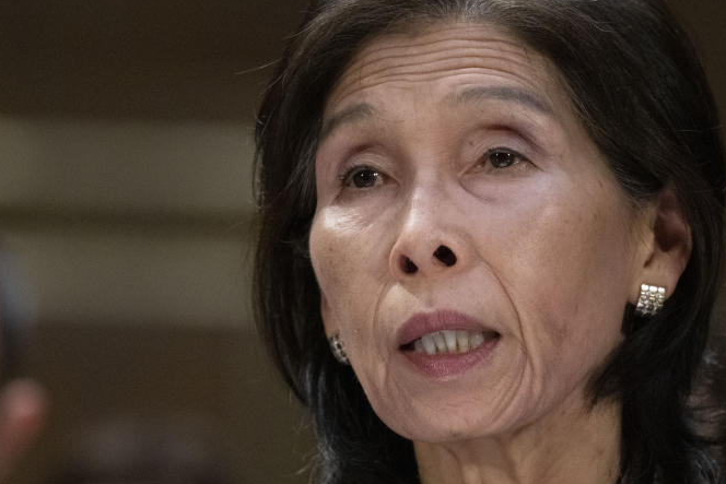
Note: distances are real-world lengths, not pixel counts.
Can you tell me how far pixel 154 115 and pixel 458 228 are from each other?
4.56 metres

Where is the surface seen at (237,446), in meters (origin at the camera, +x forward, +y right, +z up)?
(7.95, -0.33, -0.55)

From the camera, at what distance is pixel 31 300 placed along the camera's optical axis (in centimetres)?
799

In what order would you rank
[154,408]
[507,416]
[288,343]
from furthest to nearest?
[154,408], [288,343], [507,416]

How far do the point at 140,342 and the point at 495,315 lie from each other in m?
4.27

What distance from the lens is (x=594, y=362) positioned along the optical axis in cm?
414

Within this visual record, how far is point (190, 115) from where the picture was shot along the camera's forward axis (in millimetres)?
8362

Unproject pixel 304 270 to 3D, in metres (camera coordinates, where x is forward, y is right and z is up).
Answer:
(4.62, -0.09, -0.04)

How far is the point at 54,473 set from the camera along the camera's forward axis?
766 cm

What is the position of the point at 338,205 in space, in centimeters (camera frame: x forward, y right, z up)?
(423, -4, 5)

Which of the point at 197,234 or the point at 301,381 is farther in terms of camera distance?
the point at 197,234

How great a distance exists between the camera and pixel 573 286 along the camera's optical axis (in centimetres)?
398

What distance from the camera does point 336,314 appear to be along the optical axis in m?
4.22

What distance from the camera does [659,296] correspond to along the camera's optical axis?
14.0 ft

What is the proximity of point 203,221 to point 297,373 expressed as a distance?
3.53 m

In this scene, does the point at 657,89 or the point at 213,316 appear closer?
the point at 657,89

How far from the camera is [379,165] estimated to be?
4128 mm

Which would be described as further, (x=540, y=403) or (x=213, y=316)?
(x=213, y=316)

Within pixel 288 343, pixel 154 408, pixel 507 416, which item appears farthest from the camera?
pixel 154 408

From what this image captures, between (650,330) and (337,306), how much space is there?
453mm

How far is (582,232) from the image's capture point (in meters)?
3.98

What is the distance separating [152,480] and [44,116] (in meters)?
2.24

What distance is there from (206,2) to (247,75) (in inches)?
9.4
